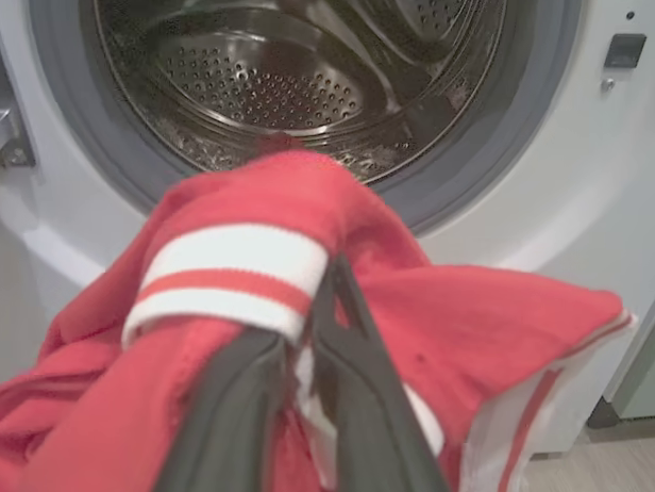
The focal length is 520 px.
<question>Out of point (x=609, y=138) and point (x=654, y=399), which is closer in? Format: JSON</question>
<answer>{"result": "point (x=609, y=138)"}</answer>
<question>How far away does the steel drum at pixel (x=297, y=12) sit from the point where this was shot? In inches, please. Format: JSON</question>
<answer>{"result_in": 12.6}</answer>
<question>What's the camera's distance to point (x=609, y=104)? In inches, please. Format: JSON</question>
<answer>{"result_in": 13.7}</answer>
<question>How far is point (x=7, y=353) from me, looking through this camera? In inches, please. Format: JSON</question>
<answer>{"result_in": 17.6}</answer>
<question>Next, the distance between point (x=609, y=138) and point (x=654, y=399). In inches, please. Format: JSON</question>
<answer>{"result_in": 13.6}</answer>
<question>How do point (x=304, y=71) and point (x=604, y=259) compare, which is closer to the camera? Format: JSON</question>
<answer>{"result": "point (x=304, y=71)"}</answer>
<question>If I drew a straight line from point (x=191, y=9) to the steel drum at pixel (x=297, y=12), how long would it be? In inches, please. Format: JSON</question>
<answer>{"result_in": 2.6}</answer>
